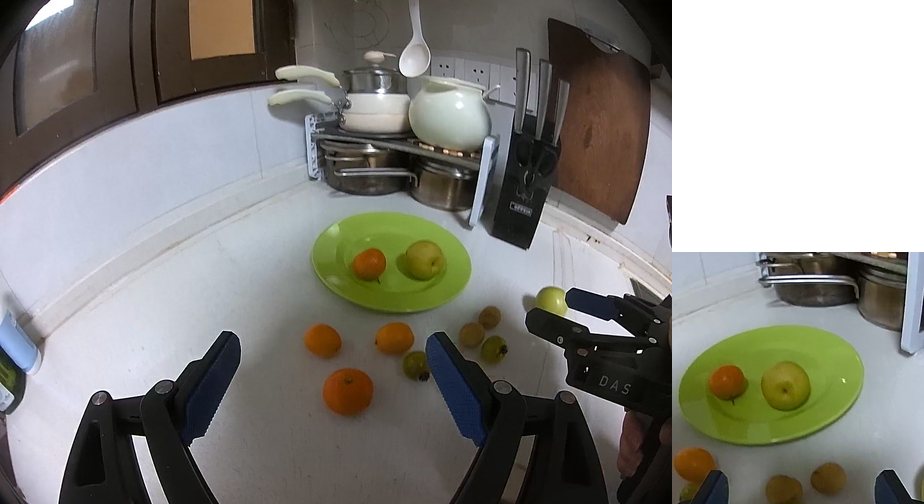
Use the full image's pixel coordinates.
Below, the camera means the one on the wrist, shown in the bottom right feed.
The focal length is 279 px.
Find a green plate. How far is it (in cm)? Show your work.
Position in the image: (834, 364)
Endpoints: (679, 403), (863, 367)
Size in the image = √((863 - 679)² + (403 - 367)²) = 187 px
True size ≈ 21.7 cm
Distance from the camera = focal length · true size / size in the image = 279 · 21.7 / 187 = 32.4 cm
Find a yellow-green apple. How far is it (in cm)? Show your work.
Position in the image: (785, 385)
Endpoints: (773, 365), (799, 408)
Size in the image = √((799 - 773)² + (408 - 365)²) = 50 px
True size ≈ 5.0 cm
Distance from the camera = focal length · true size / size in the image = 279 · 5.0 / 50 = 27.9 cm
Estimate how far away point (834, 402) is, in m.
0.28
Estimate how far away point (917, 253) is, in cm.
25.5
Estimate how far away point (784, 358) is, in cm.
37.1
